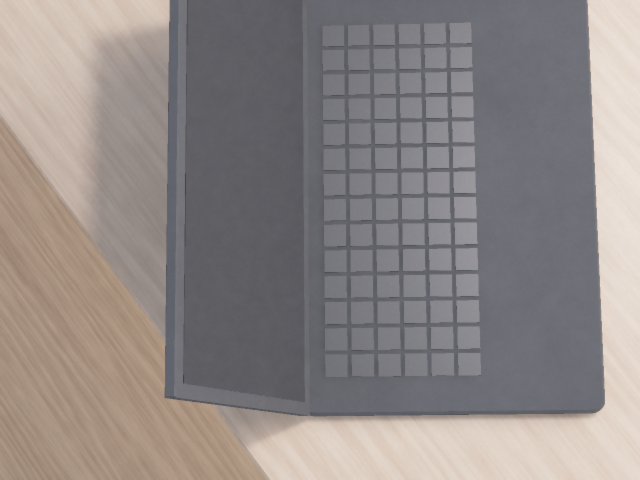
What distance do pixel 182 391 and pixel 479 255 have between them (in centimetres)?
28.0

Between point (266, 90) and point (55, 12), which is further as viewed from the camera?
point (55, 12)

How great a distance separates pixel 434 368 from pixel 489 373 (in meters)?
0.039

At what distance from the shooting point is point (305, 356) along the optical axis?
1.022 meters

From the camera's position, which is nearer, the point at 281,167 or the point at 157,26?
the point at 281,167

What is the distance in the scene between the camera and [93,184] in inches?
42.18

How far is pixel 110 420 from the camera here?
1.891 metres

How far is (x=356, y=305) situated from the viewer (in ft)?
3.387

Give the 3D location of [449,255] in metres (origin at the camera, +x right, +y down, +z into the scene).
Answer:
(0.094, 0.011, 1.036)

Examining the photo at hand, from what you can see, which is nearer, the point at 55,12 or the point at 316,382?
the point at 316,382

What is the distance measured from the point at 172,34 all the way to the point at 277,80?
0.141m

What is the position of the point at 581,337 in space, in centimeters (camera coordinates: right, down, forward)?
(18.7, 7.0, 102.2)

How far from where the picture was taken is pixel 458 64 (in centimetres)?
106.2

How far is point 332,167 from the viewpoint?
3.451ft

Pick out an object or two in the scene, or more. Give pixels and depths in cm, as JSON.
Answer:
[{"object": "laptop", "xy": [382, 208], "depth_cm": 104.5}]

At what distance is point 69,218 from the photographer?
1.944 meters

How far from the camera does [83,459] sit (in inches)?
74.13

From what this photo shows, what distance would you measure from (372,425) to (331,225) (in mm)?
148
